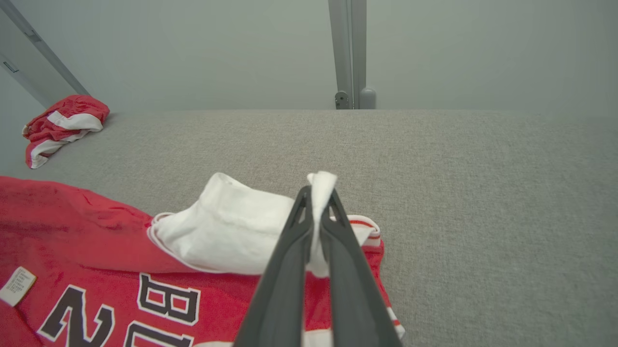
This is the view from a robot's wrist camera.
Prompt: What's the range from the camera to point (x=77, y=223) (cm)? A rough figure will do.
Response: 19 centimetres

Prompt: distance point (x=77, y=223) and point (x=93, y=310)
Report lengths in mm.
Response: 77 millimetres

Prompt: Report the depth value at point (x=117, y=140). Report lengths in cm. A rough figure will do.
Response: 39 centimetres

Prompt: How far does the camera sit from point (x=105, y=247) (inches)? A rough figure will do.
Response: 8 inches

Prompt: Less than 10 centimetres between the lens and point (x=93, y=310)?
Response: no

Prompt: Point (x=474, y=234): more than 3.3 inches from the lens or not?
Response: yes

